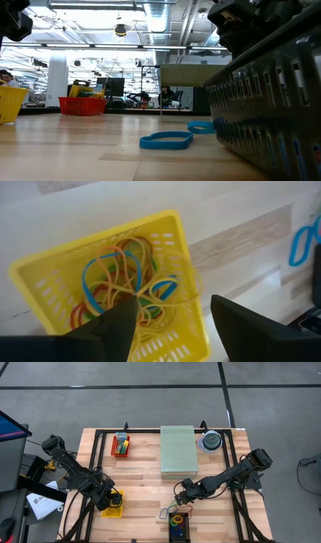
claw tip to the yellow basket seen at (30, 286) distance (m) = 0.092
